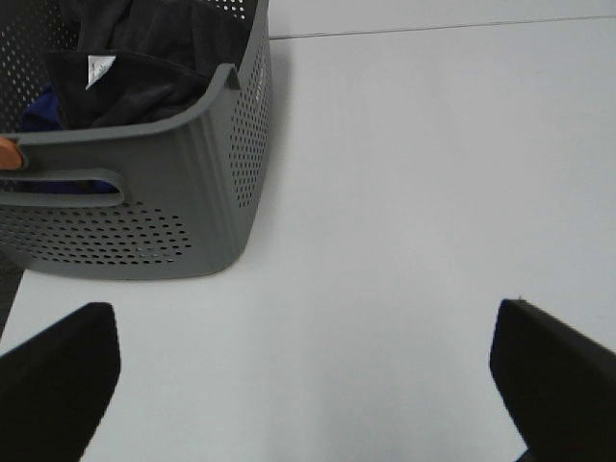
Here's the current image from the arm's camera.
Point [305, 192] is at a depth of 509mm.
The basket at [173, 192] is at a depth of 347mm.
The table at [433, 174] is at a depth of 513mm.
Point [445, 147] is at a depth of 538mm.
